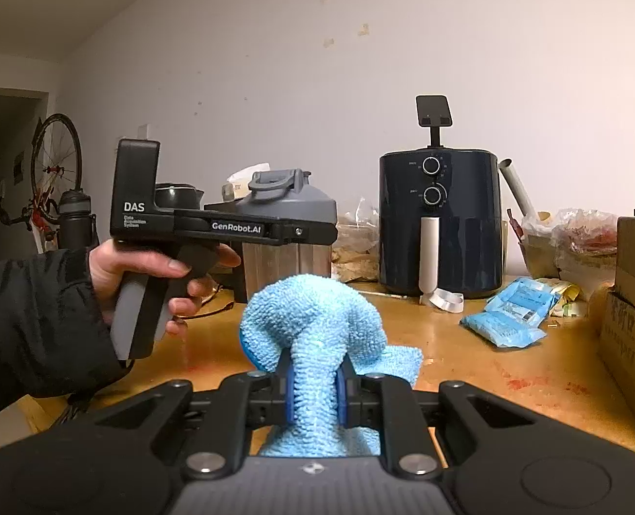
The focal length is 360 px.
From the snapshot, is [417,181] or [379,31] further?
[379,31]

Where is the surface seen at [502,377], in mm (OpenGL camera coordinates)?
(194, -124, -328)

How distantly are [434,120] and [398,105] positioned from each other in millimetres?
505

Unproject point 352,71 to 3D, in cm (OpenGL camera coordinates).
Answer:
(12.6, 66.9, -117.4)

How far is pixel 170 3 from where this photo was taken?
1540 millimetres

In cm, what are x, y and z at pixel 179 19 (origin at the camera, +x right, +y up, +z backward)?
(-72.4, 127.8, -151.8)

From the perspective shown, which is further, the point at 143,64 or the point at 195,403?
the point at 143,64

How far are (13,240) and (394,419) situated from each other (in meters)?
3.75

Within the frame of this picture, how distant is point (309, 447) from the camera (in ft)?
0.33

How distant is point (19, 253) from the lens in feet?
7.93

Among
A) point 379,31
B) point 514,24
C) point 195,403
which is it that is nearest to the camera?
point 195,403

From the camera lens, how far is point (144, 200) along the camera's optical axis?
9.92 inches

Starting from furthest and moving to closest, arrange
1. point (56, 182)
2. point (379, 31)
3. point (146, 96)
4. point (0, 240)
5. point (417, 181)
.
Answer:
point (0, 240)
point (56, 182)
point (146, 96)
point (379, 31)
point (417, 181)

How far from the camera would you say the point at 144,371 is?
370 mm

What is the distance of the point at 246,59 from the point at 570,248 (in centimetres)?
140.2

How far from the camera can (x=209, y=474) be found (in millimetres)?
51

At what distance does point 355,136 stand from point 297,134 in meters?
0.23

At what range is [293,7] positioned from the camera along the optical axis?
1237 millimetres

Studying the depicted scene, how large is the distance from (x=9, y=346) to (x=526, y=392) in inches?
18.82

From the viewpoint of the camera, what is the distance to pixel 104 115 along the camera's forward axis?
185.8cm

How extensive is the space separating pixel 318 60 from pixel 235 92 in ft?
1.31

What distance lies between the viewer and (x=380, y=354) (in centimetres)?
14.6

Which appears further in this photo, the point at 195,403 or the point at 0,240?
the point at 0,240
